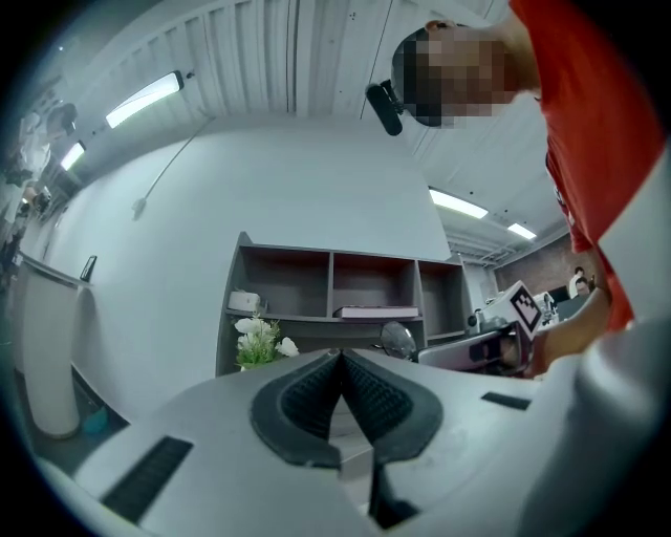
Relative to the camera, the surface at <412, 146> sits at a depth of 1.229 meters.
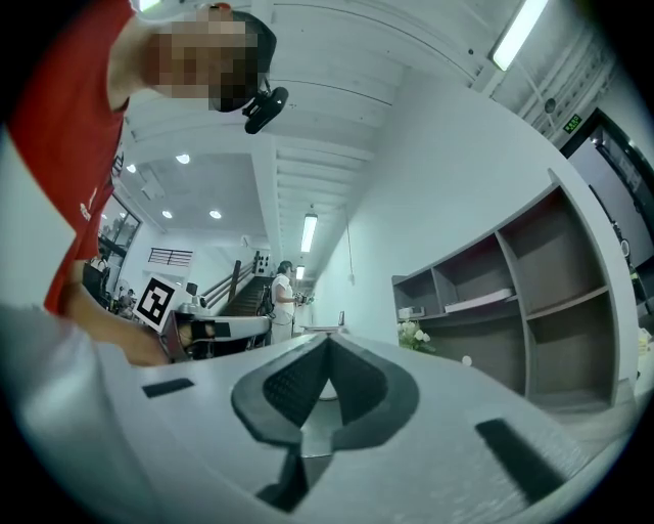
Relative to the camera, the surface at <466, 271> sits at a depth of 0.536 meters.
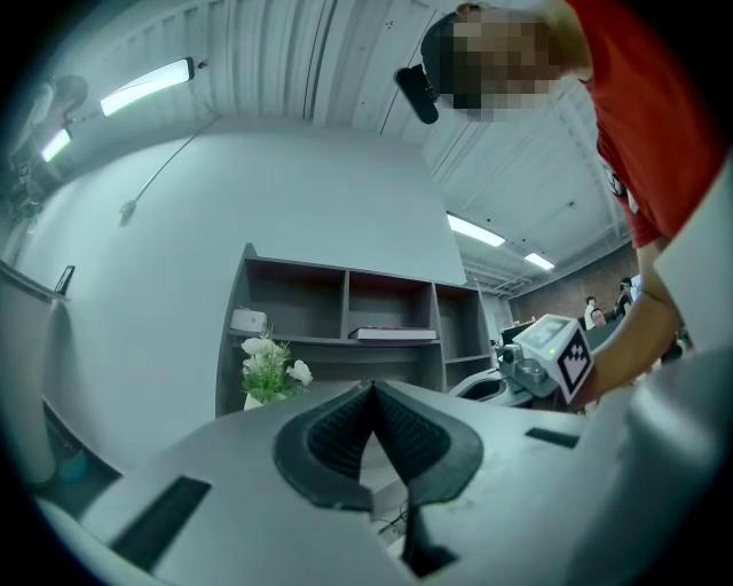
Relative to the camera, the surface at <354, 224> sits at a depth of 0.790 meters.
